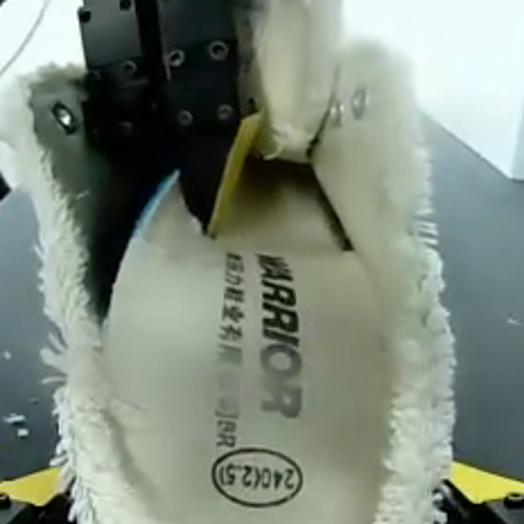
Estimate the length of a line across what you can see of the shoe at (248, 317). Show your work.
Real size: about 7.9 cm
Edge pixels: (57, 345), (440, 290)
Size in the image = sqrt((440 - 57)^2 + (345 - 290)^2) = 387 px
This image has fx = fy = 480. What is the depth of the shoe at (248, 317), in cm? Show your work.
Depth = focal length * real size / size in the image = 480 * 7.9 / 387 = 9.8 cm
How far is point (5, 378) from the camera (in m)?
0.15
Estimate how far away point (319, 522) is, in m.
0.08
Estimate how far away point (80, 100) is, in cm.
12.4
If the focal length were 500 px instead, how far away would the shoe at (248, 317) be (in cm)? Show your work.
Depth = focal length * real size / size in the image = 500 * 7.9 / 387 = 10.2 cm
